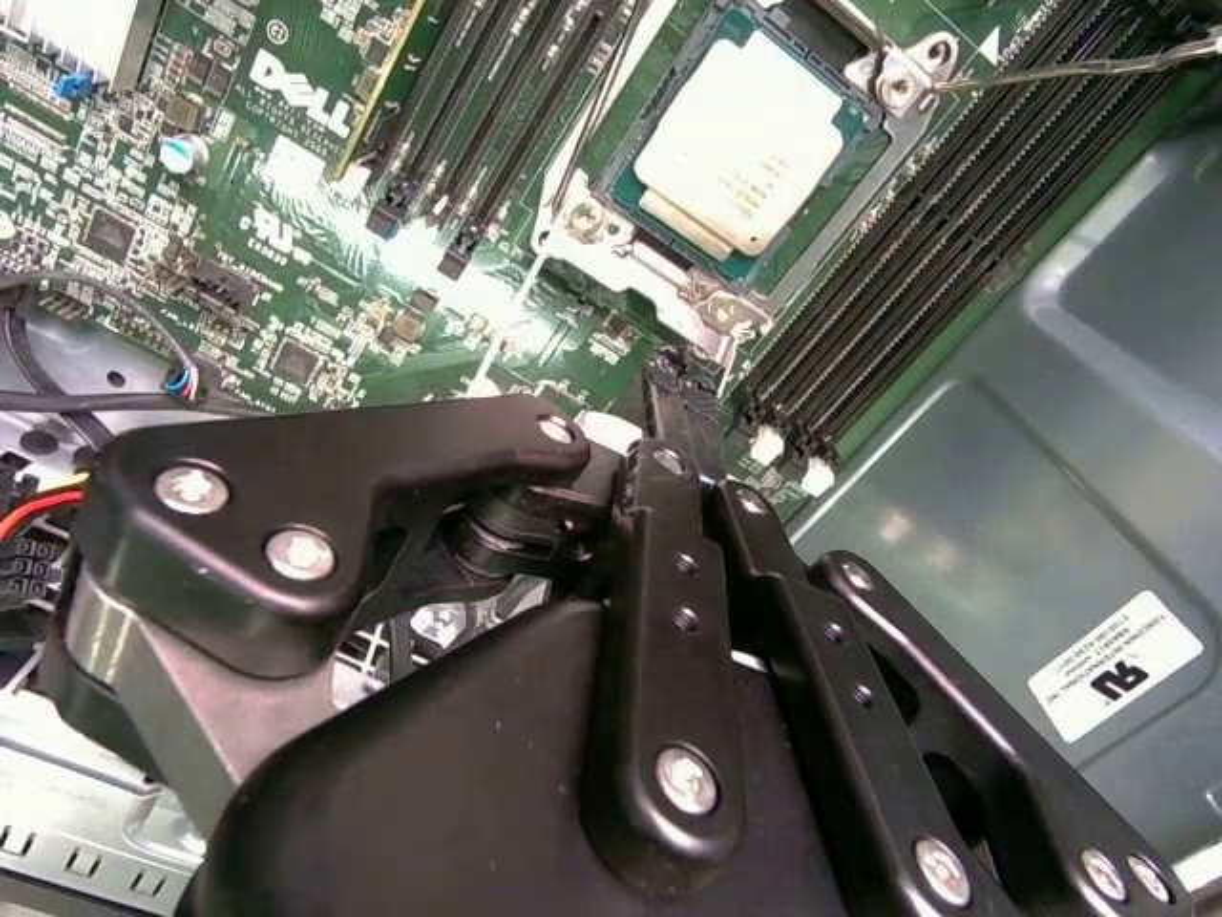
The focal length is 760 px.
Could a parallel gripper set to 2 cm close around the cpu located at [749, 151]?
no

